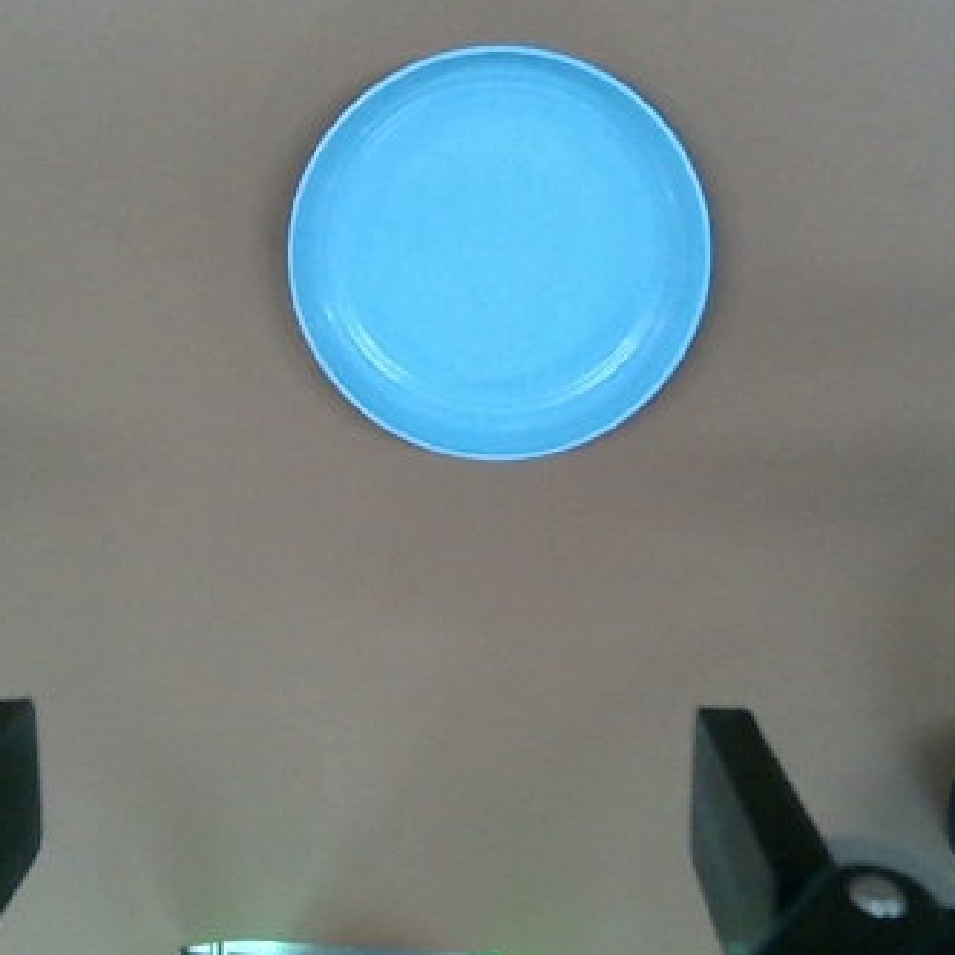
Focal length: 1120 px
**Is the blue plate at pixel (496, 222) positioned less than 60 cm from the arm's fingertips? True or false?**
True

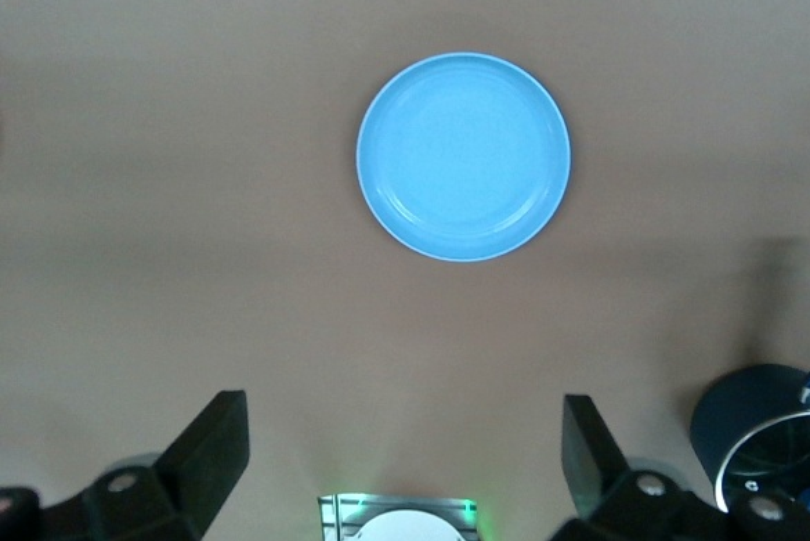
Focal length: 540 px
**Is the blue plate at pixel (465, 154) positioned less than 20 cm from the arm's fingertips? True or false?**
False

